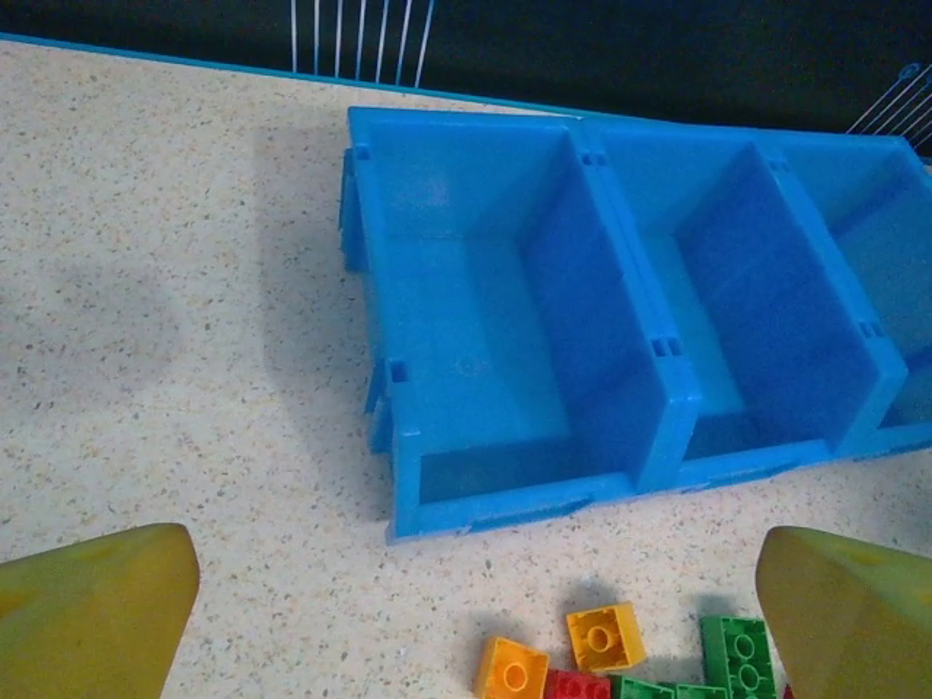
Q: How broad is the orange lego located at <605, 635>?
A: 0.040 meters.
